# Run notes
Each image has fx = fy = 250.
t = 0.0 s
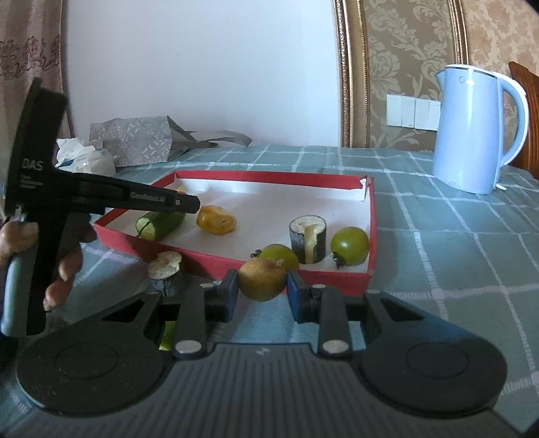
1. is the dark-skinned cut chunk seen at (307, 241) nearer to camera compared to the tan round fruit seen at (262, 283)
No.
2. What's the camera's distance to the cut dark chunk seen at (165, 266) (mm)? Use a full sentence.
The cut dark chunk seen at (165, 266) sits 199 millimeters from the camera.
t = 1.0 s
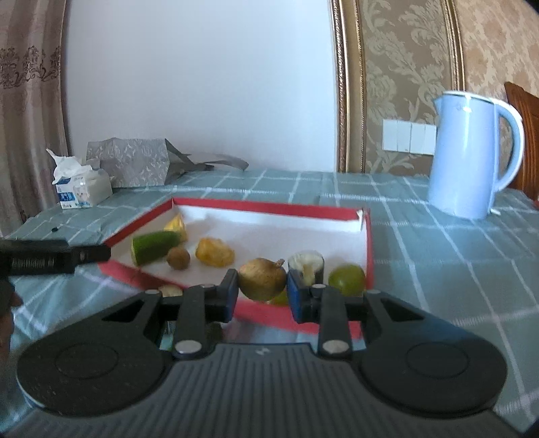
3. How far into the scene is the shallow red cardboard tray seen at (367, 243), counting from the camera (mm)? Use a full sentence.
From the viewpoint of this photo, the shallow red cardboard tray seen at (367, 243) is 264 millimeters away.
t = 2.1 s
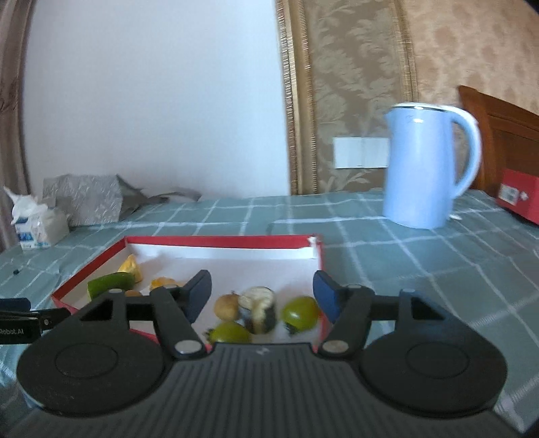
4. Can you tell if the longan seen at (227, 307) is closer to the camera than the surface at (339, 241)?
Yes.
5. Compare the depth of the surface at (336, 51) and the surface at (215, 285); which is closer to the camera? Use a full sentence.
The nearer to the camera, of the surface at (336, 51) and the surface at (215, 285), is the surface at (215, 285).
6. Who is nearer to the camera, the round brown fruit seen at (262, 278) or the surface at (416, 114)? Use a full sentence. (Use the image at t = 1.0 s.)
Comparing the round brown fruit seen at (262, 278) and the surface at (416, 114), the smaller distance from the camera belongs to the round brown fruit seen at (262, 278).
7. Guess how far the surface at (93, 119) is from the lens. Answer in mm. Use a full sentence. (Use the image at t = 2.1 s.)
Along the camera's viewing axis, the surface at (93, 119) is 748 millimeters out.
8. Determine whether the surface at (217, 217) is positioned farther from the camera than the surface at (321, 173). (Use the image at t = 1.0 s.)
No.
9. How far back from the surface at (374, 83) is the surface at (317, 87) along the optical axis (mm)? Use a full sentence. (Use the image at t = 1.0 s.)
Seen from the camera, the surface at (317, 87) lies further off than the surface at (374, 83) by about 115 millimeters.
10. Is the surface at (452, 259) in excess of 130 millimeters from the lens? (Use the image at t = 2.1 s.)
Yes.
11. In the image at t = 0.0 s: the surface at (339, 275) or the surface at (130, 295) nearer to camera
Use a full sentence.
From the camera's viewpoint, the closer of the surface at (339, 275) and the surface at (130, 295) is the surface at (339, 275).
